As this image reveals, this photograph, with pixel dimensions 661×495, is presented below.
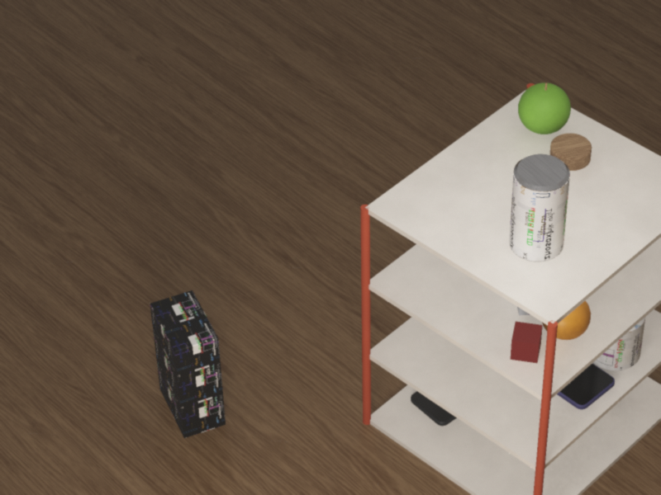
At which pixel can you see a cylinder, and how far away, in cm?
(572,150), 243.1 cm

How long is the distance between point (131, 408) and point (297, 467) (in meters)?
0.259

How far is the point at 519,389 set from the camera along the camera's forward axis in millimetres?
2520

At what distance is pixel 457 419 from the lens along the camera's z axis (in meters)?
2.659

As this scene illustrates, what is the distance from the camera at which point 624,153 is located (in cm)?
245.7

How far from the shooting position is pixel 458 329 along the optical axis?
241.9 cm

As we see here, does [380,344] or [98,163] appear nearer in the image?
[380,344]

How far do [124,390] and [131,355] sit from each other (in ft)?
0.227

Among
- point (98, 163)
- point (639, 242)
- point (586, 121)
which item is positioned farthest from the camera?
point (98, 163)

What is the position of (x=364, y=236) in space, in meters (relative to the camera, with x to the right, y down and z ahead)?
(0.043, -0.014, 2.417)

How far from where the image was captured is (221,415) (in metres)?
2.654

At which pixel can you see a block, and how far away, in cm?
(526, 341), 235.4 cm

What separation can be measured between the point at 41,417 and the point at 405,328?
0.528 m

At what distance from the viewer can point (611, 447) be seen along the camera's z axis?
2618 millimetres

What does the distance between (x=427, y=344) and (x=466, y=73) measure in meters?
0.777

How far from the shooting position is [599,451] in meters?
2.613

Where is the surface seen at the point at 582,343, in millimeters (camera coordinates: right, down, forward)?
(315, 120, 2397)

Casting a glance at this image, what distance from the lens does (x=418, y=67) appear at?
3242mm

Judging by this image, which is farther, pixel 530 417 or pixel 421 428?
pixel 421 428
